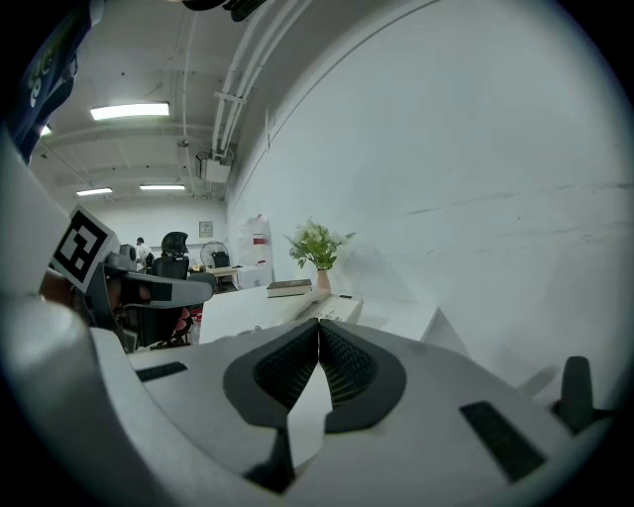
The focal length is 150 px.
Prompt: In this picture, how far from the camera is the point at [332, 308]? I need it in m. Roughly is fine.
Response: 0.38 m, roughly.

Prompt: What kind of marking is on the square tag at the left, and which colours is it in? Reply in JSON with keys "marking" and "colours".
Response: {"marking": "blocky square code pattern", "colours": ["black", "white"]}

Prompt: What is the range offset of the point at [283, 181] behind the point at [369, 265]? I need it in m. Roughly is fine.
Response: Approximately 0.57 m.

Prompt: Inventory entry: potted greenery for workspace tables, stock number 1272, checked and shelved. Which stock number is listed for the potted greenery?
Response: Stock number 1272

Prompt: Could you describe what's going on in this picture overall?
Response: A gripper with dark, closed jaws is in the foreground, facing a white table against a pale wall. On the table are a book and a vase of greenery, and beyond it is a workspace with an office chair, a fan and ceiling lights.

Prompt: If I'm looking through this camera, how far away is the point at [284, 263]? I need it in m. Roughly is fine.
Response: The camera is 1.21 m from the point at [284, 263].

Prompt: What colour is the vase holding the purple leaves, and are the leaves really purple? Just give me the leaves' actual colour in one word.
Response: Green

